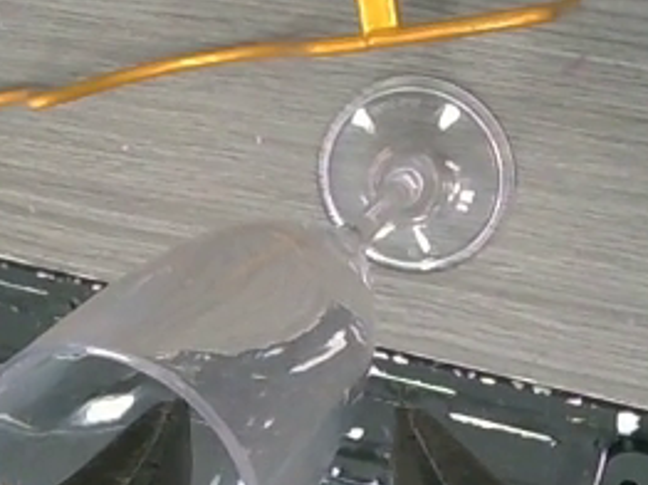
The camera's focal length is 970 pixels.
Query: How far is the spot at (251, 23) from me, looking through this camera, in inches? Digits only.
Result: 13.5
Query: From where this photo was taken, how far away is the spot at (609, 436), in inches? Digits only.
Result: 13.6
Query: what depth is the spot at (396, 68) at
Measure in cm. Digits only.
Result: 33.2
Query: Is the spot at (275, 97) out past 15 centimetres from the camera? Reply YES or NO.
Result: YES
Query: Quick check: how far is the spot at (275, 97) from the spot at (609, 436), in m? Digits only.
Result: 0.170
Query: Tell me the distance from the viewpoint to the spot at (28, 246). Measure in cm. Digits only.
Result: 40.2
